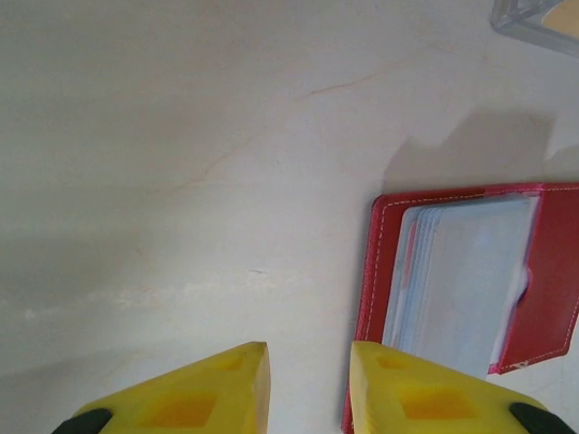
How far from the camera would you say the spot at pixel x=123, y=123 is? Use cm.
10.4 centimeters
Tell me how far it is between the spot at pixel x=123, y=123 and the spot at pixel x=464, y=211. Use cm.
12.0 centimeters
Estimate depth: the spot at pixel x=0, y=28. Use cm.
8.7 centimeters
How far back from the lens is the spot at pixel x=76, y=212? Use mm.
105 millimeters
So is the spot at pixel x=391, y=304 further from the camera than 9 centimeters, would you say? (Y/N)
Y
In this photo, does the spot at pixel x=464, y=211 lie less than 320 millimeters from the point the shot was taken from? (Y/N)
Y
